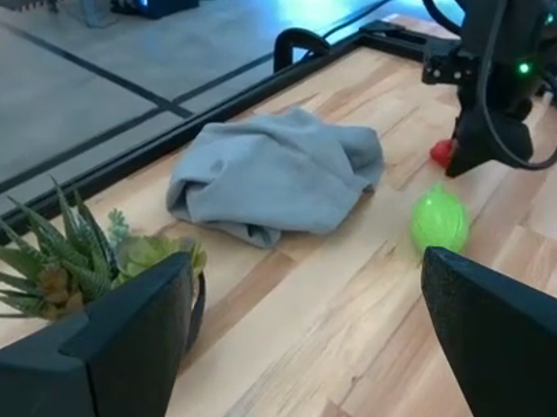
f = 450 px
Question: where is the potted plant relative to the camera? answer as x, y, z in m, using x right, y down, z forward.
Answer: [-0.115, 0.044, 0.284]

